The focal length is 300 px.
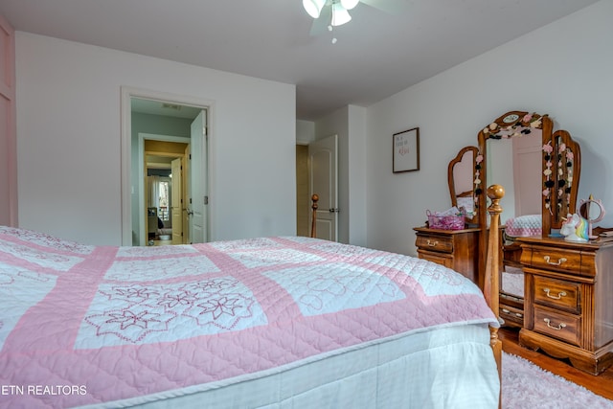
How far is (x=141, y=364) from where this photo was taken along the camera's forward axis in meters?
0.63

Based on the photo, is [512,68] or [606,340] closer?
[606,340]

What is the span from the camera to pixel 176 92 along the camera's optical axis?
9.80 ft

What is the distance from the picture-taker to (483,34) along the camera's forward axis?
2443mm

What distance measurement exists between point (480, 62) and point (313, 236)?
2.24m

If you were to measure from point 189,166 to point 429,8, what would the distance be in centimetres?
393

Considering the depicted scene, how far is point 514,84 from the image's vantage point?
254cm

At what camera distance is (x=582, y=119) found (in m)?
2.12

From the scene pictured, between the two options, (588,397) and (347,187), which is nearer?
(588,397)

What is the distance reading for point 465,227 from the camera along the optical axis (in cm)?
282

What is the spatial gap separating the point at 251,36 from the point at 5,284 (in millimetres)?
2383

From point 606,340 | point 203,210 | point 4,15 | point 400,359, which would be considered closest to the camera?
point 400,359

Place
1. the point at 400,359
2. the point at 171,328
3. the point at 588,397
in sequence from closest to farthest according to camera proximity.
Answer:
the point at 171,328 → the point at 400,359 → the point at 588,397

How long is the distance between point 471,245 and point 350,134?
2.22 metres

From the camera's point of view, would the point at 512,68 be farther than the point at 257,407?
Yes

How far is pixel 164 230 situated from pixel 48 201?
7401mm

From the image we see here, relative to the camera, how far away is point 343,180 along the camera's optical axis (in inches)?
172

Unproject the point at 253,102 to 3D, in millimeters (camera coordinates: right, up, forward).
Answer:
(-594, 1144, 3365)

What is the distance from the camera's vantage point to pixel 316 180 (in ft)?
16.0

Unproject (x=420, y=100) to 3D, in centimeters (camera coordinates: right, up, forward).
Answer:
(131, 119, 344)

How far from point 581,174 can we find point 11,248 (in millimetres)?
3179

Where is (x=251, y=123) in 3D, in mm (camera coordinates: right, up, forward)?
(-615, 909, 3363)

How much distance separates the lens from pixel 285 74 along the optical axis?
3.25 meters
